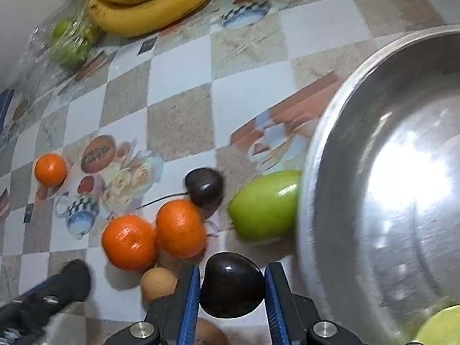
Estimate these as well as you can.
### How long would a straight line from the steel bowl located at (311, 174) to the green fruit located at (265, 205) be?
2.8cm

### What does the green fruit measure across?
3.9cm

